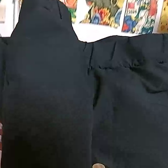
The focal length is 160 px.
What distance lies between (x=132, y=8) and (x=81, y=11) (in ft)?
1.013

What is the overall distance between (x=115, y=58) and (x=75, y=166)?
18.5cm

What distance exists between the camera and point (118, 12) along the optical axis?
78.5 centimetres

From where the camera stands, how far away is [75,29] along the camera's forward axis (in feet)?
2.426

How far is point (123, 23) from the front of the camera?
83.2 centimetres

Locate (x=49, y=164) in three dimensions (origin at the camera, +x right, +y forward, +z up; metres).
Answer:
(-0.015, 0.070, -0.039)

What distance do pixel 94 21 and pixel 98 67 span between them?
0.606m

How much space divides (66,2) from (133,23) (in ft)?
1.353

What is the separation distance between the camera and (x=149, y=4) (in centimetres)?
83.7

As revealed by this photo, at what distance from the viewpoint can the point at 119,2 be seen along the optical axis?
754mm

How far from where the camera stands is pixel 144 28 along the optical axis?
0.913 metres

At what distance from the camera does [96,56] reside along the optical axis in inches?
9.12

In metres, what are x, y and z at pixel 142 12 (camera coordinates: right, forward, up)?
(0.350, 0.844, 0.410)

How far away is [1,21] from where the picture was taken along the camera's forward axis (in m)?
0.567

